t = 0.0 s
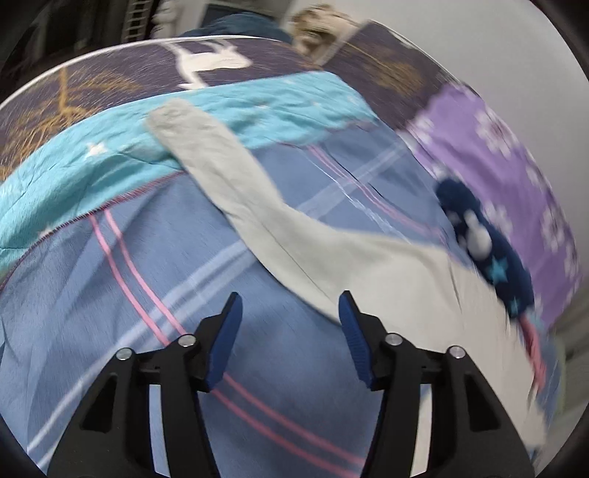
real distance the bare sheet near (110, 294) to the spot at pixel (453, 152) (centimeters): 105.3
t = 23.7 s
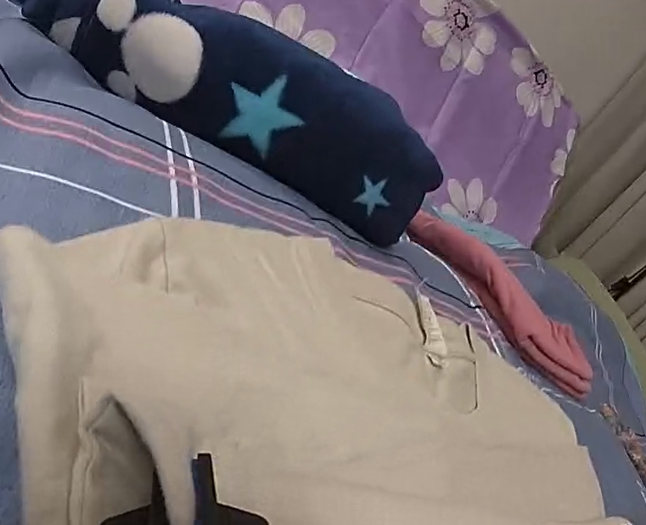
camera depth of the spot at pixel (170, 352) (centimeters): 15.8
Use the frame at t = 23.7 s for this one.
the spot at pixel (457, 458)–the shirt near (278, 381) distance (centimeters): 11.8
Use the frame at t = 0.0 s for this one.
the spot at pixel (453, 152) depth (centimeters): 70.2
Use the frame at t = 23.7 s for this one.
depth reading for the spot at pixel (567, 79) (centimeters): 138.3
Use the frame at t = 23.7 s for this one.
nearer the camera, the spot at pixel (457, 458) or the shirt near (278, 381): shirt near (278, 381)
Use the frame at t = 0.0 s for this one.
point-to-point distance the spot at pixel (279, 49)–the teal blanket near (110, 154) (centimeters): 56.0
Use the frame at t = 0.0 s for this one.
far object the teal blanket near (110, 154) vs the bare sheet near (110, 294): teal blanket
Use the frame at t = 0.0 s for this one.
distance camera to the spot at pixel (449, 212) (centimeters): 40.0
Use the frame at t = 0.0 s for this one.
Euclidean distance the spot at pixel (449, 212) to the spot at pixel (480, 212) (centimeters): 7.8
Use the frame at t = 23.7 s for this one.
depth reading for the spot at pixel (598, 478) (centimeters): 42.7
